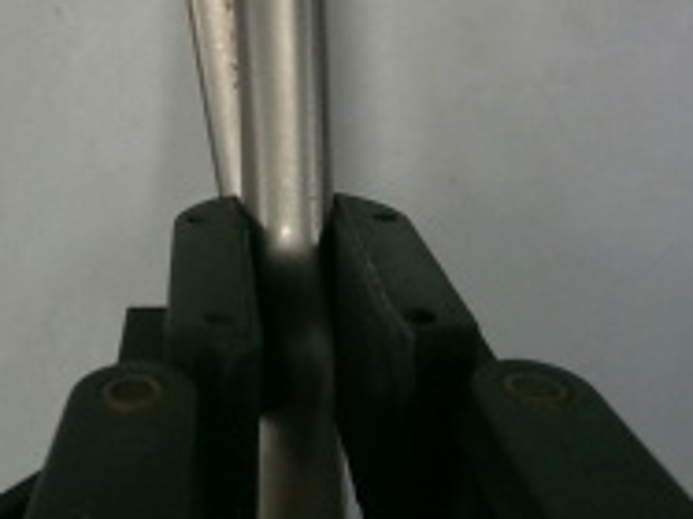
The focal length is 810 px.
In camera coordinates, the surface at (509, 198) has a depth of 12.4cm.
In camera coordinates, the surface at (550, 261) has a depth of 12.6cm.
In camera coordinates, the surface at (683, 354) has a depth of 12.9cm.
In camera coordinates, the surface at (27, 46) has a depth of 11.6cm.
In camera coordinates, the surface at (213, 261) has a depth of 8.5cm.
